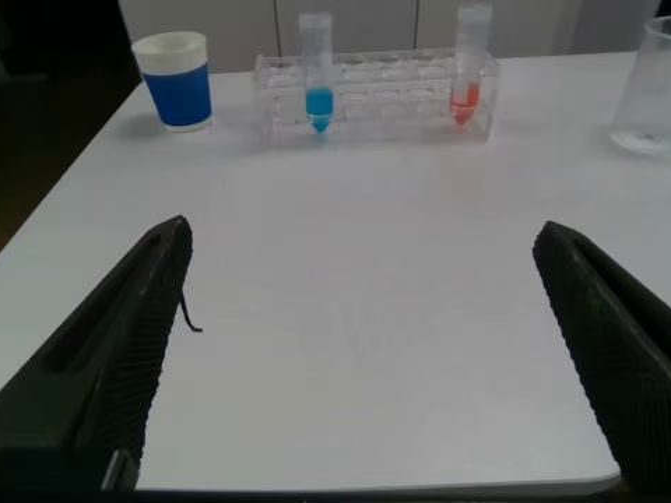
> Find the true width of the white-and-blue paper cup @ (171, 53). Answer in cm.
6 cm
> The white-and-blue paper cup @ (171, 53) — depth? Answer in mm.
451 mm
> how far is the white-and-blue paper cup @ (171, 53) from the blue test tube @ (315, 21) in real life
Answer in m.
0.15 m
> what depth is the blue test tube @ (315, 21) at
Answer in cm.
41 cm
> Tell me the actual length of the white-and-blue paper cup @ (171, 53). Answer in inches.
4 in
